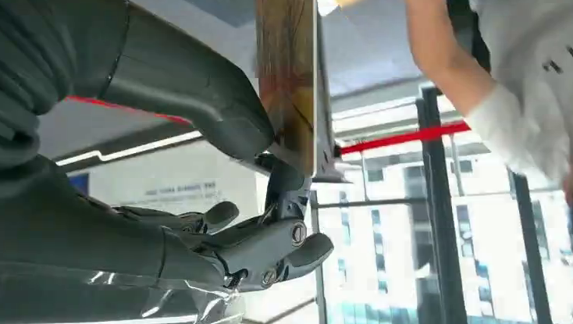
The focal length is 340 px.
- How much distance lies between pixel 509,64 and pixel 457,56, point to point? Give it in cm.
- Looks like 18.8 cm.
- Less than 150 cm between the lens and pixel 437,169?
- no
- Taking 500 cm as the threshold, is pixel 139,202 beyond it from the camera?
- no
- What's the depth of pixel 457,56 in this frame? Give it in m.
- Maybe 0.684 m.
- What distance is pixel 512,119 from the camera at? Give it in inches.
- Somewhere near 28.5 in.
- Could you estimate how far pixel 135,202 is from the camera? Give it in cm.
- Close to 409.5 cm.
